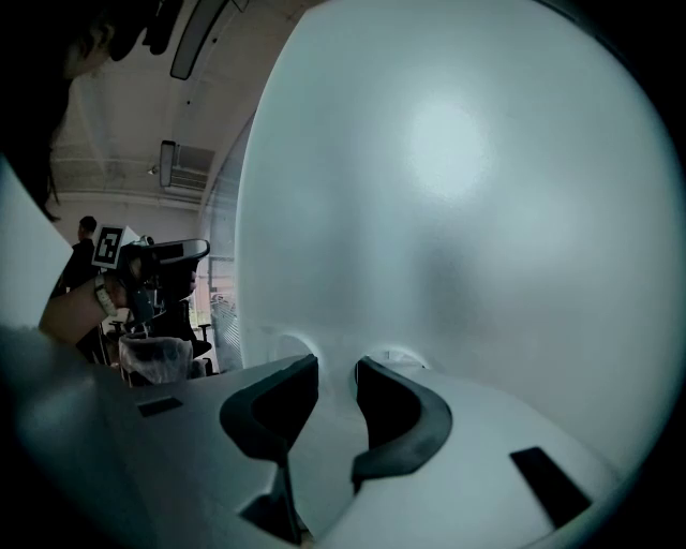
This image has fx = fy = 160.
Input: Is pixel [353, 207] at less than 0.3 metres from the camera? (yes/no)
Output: yes
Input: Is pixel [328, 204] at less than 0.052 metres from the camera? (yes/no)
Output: no
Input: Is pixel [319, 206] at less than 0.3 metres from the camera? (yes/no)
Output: yes
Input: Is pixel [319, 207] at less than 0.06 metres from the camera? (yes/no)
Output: no
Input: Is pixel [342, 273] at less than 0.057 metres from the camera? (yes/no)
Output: no
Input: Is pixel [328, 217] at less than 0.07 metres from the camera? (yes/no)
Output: no
